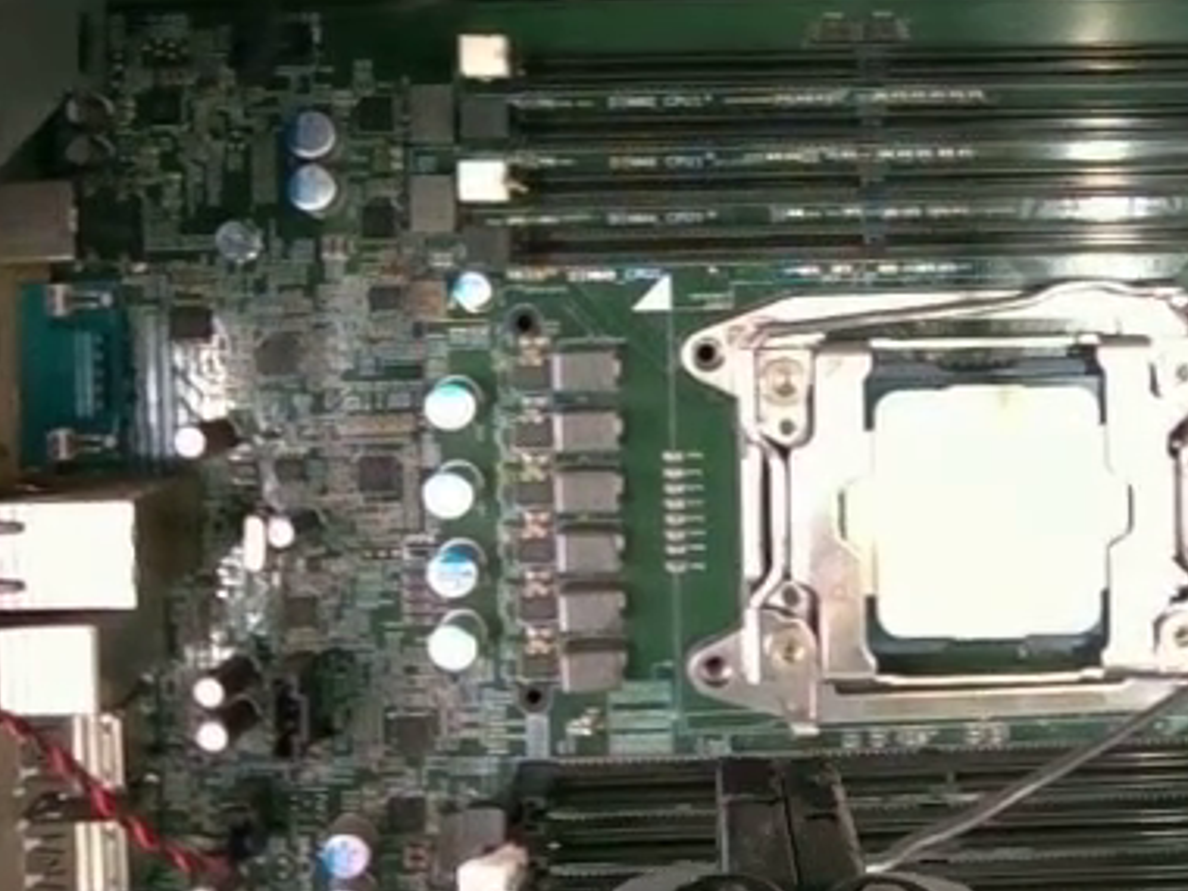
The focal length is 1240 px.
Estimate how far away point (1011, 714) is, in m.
0.22
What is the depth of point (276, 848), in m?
0.22
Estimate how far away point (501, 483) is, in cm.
21.7
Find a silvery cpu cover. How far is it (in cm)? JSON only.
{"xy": [792, 476], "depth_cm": 21.3}
